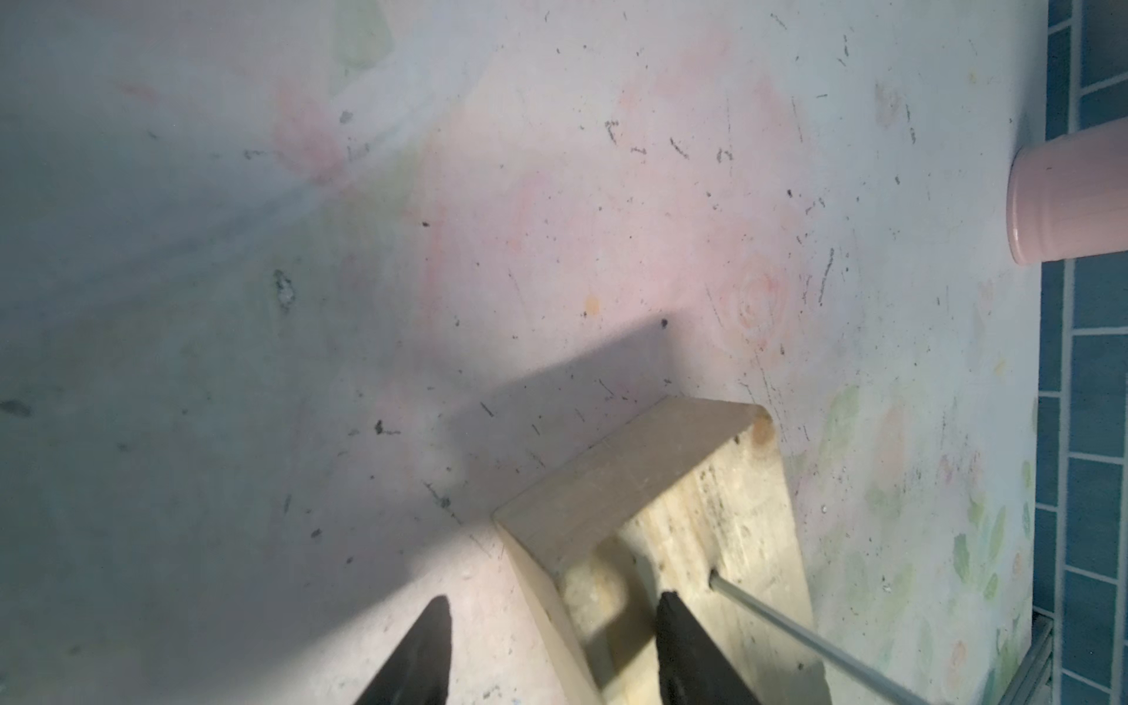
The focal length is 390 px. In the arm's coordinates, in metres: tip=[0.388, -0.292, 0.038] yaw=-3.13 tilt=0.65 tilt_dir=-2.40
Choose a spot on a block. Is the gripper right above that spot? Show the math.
Block: pixel (671, 500)
Going straight down, the gripper lands at: (551, 601)
Error right in the picture ≈ 0.024 m
Error up in the picture ≈ 0.023 m
Picture right, in the arm's axes = (cos(yaw), sin(yaw)) = (cos(-3.13), sin(-3.13)) = (-1.000, -0.012)
Picture up, in the arm's axes = (-sin(yaw), cos(yaw)) = (0.012, -1.000)
Move = error right × picture right + error up × picture up = 0.024 × (-1.000, -0.012) + 0.023 × (0.012, -1.000) = (-0.024, -0.023) m
Goal = tip + move = (0.388, -0.292) + (-0.024, -0.023) = (0.364, -0.315) m
Length of the move = √((-0.024)² + (-0.023)²) = 0.033 m
Lined up (within 0.02 m)? 0.033 ≥ 0.02, so no
